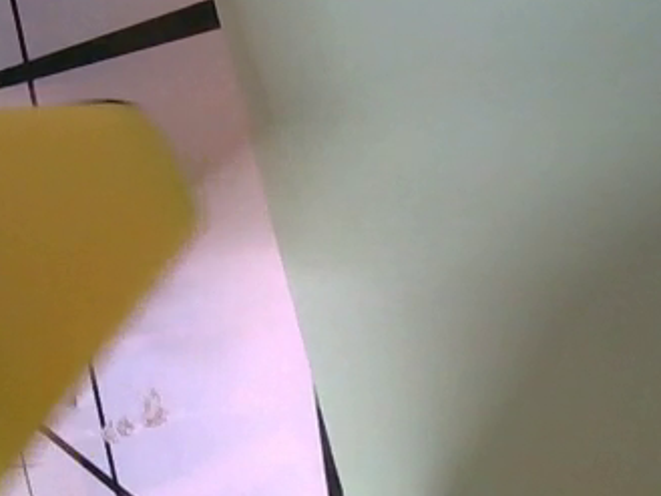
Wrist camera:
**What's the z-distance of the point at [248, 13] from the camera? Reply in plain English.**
The estimated depth of the point at [248, 13] from the camera is 4.1 inches.

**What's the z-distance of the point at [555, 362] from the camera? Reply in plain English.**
The estimated depth of the point at [555, 362] from the camera is 2.9 inches.

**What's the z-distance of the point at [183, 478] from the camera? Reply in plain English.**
The estimated depth of the point at [183, 478] from the camera is 6.3 inches.

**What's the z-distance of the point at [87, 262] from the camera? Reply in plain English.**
The estimated depth of the point at [87, 262] from the camera is 3.0 inches.

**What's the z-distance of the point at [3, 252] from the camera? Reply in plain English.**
The estimated depth of the point at [3, 252] from the camera is 2.8 inches.

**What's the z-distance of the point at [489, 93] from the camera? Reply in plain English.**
The estimated depth of the point at [489, 93] from the camera is 2.9 inches.

